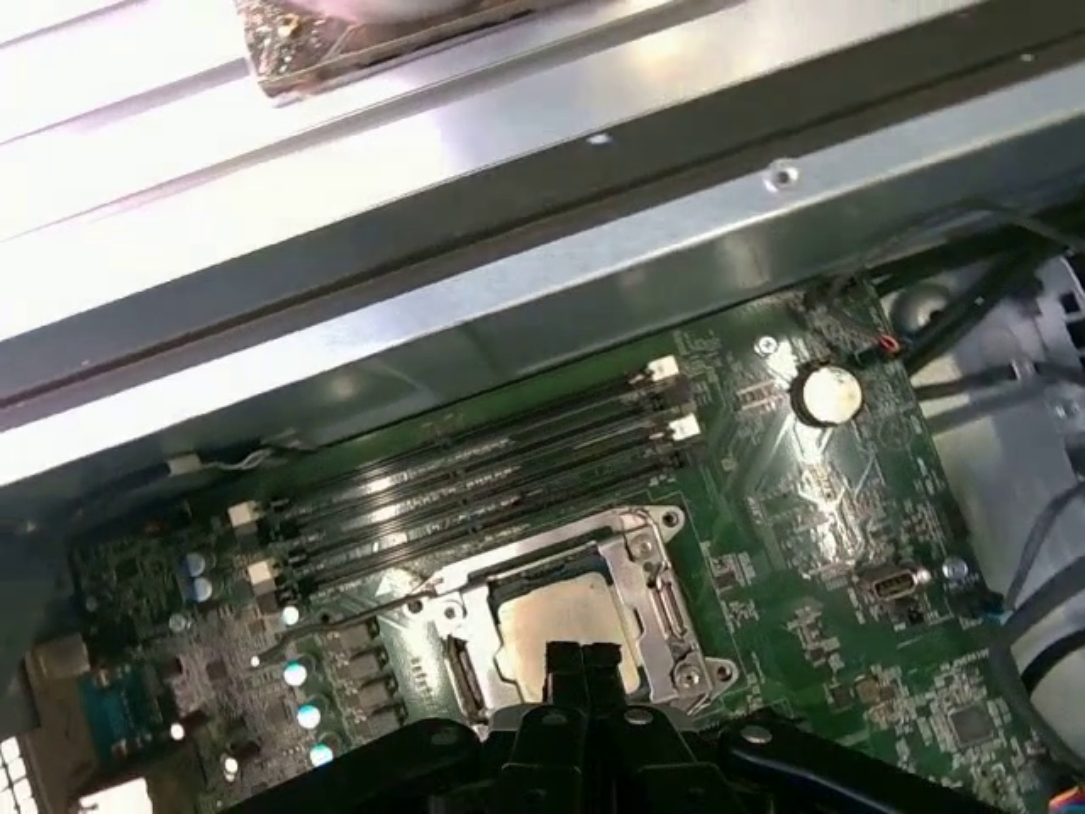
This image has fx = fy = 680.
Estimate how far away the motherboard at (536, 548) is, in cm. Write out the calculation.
Actual size ≈ 31.6 cm
Edge pixels: (75, 548), (967, 548)
Size in the image = 967 − 75 = 892 px
Depth = focal length × actual size ÷ size in the image = 680 × 31.6 ÷ 892 = 24.1 cm
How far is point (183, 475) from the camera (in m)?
0.206
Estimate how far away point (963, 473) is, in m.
0.246
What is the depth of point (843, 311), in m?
0.237
